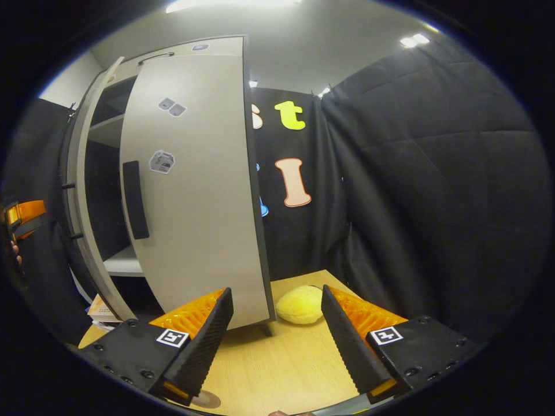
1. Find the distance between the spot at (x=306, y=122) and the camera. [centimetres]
106.1 centimetres
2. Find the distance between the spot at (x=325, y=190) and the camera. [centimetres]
101.8 centimetres
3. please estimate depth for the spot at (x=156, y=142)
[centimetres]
25.1 centimetres
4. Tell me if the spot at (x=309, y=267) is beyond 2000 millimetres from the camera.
no
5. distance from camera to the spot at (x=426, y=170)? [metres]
0.505 metres
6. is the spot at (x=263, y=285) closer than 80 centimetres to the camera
yes
